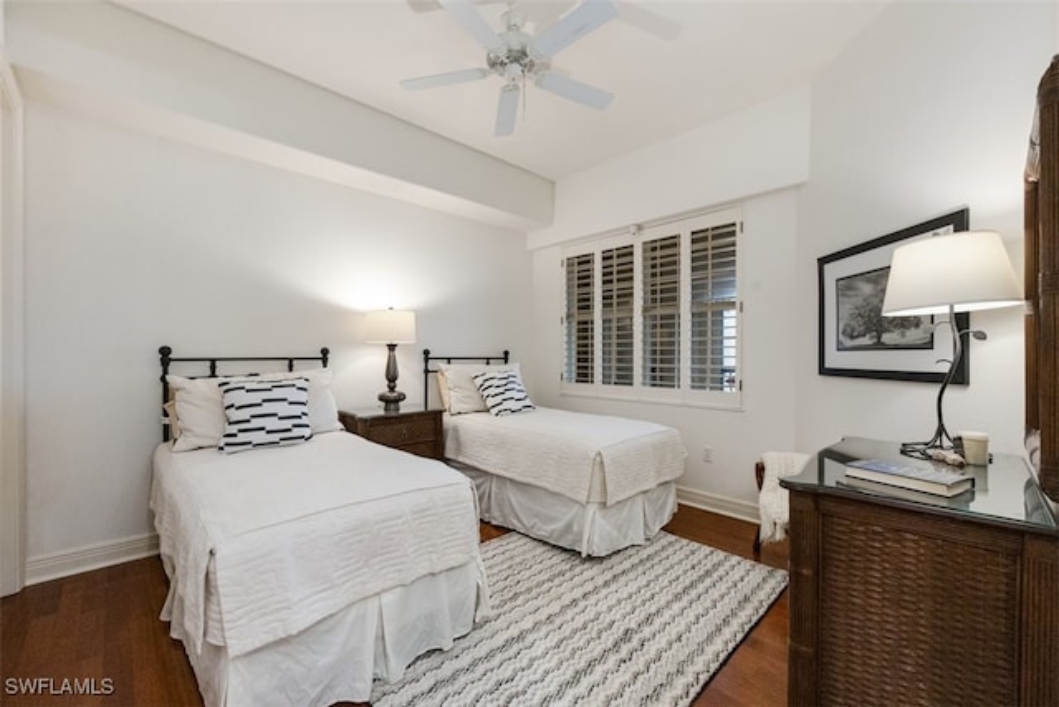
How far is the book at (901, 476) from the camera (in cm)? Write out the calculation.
Endpoints: (847, 463), (971, 488)
Actual size: about 34.8 cm
Size in the image = sqrt((971 - 847)^2 + (488 - 463)^2) = 126 px
Focal length: about 450 px
Distance from the camera = focal length * actual size / size in the image = 450 * 34.8 / 126 = 124.3 cm
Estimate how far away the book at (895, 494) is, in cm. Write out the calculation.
Endpoints: (835, 484), (974, 498)
Actual size: about 36.8 cm
Size in the image = sqrt((974 - 835)^2 + (498 - 484)^2) = 140 px
Distance from the camera = focal length * actual size / size in the image = 450 * 36.8 / 140 = 118.3 cm
